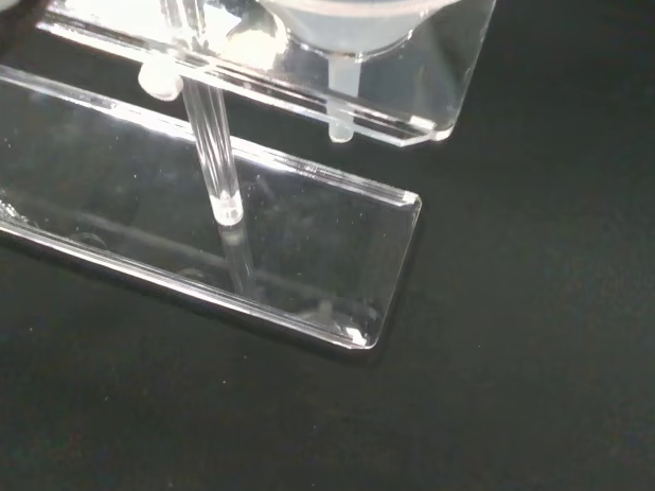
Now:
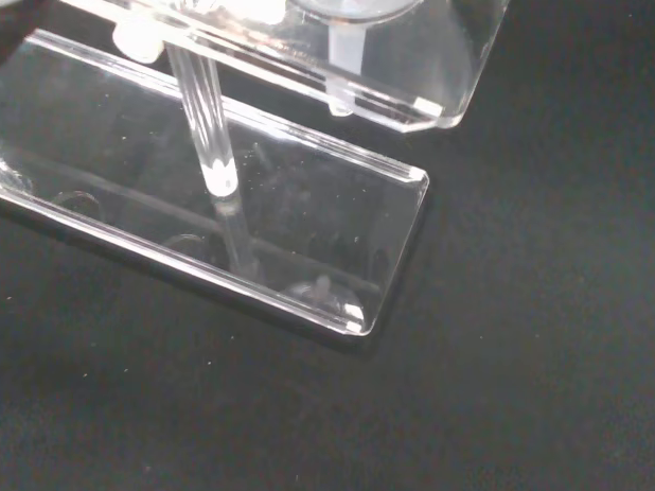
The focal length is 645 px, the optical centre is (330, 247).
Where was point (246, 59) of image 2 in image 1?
[260, 91]
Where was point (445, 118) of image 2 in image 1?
[438, 132]
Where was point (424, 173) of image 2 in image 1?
[416, 196]
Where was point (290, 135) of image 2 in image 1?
[290, 167]
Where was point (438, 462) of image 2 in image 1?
[445, 465]
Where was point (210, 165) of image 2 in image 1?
[218, 196]
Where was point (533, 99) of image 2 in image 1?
[512, 125]
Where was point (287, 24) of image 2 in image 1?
[295, 60]
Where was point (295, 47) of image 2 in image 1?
[302, 78]
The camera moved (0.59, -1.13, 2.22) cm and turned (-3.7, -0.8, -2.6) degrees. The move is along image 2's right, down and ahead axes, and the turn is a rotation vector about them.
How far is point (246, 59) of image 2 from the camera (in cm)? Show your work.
In image 1: (260, 91)
Lens distortion: small
Without the rotation = (260, 91) rotated by (3.7, 0.8, 2.6) degrees = (276, 44)
Parallax in x = 276 − 246 = 30 px
Pixels from centre = 276 − 330 = -54 px
Depth = (focal length × move right − pixels from centre × move ahead) ÷ parallax = (645 × 0.59 − (-54) × 2.22) ÷ 30 = (380.55 − (-119.88)) ÷ 30 = 500.43 ÷ 30 = 16.7 cm
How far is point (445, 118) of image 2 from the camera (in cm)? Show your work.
In image 1: (438, 132)
Lens distortion: small
Without the rotation = (438, 132) rotated by (3.7, 0.8, 2.6) degrees = (455, 93)
Parallax in y = 93 − 118 = -25 px
Pixels from centre = 93 − 247 = -154 px
Depth = (focal length × move down − pixels from centre × move ahead) ÷ parallax = (645 × (-1.13) − (-154) × 2.22) ÷ (-25) = (-728.85 − (-341.88)) ÷ (-25) = -386.97 ÷ (-25) = 15.5 cm
